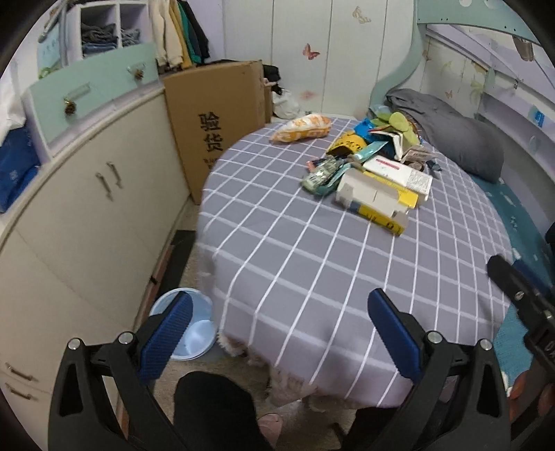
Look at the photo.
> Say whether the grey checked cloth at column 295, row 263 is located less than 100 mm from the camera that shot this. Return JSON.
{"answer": false}
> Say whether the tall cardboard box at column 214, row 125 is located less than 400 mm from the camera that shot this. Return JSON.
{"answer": false}
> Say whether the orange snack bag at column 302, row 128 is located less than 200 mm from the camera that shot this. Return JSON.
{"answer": false}
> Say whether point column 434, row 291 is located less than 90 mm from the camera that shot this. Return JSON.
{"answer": false}
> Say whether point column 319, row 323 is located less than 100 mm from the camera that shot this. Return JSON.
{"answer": false}
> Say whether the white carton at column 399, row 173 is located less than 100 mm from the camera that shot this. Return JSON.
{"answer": false}
